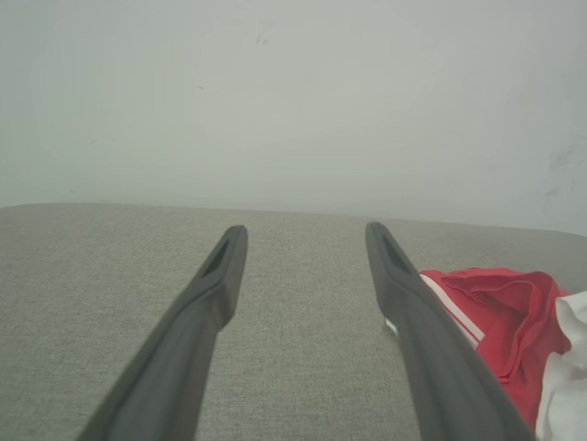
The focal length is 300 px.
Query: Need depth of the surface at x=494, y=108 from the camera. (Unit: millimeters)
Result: 596 millimeters
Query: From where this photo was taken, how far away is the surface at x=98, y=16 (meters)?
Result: 0.502 meters
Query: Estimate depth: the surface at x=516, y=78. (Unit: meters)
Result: 0.570 meters
